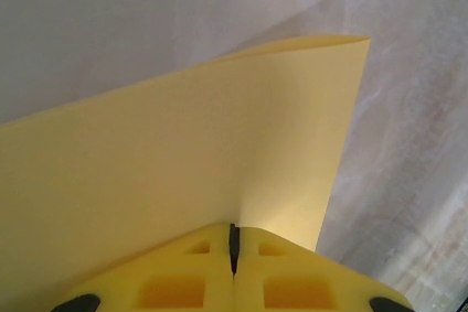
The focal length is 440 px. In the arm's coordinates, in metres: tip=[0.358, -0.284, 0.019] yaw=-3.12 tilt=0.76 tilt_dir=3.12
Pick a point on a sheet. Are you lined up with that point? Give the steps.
Sheet: pixel (160, 153)
Where the gripper would land if lowered straight down: (226, 243)
Gap right in the image ~ -0.015 m
Gap up in the image ~ 0.032 m
Image right, in the arm's axes = (cos(yaw), sin(yaw)) = (cos(-3.12), sin(-3.12)) = (-1.000, -0.022)
Image up, in the arm's axes = (-sin(yaw), cos(yaw)) = (0.022, -1.000)
Move = gap right * image right + gap up * image up = -0.015 * (-1.000, -0.022) + 0.032 * (0.022, -1.000) = (0.016, -0.032) m
Goal = tip + move = (0.358, -0.284) + (0.016, -0.032) = (0.374, -0.316) m
Distance to move = sqrt(0.016**2 + (-0.032)**2) = 0.036 m
Lined up (within 0.02 m)? 0.036 >= 0.02, so no
